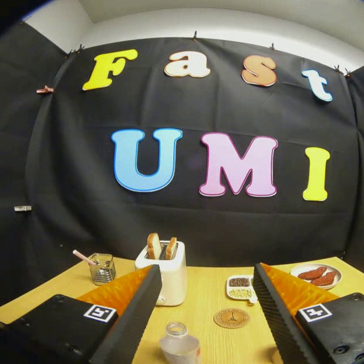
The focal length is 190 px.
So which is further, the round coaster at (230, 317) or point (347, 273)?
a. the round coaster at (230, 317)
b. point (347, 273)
b

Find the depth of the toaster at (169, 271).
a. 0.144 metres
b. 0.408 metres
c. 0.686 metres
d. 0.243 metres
b

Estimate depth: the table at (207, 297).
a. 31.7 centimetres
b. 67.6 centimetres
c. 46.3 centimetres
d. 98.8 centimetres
c

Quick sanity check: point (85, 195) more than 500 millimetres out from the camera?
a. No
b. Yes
b

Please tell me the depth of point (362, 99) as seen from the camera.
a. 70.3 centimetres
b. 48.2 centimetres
a

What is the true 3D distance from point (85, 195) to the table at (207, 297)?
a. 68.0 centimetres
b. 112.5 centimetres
a

